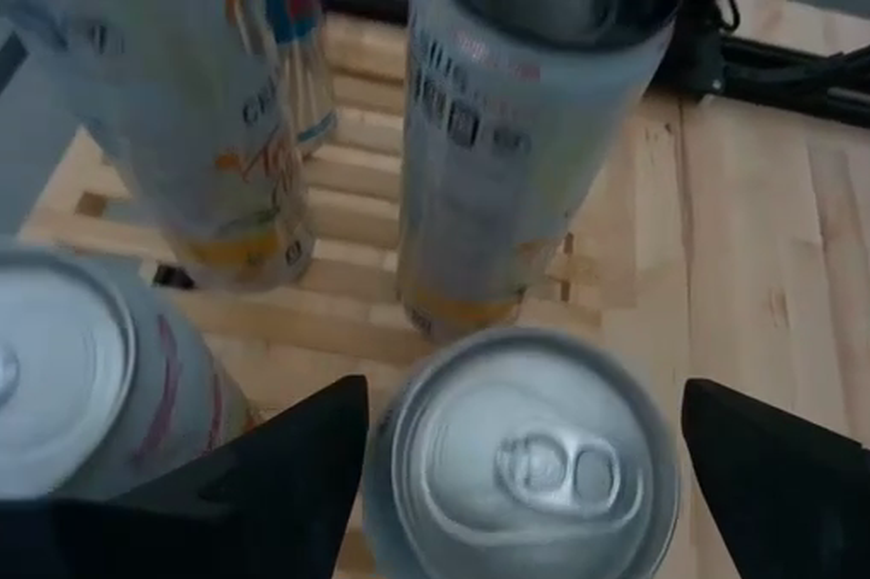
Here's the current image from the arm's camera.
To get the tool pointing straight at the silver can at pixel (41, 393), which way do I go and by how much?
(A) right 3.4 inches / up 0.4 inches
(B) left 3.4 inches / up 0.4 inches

B

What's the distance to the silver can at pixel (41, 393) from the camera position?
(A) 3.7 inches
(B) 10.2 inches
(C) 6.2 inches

A

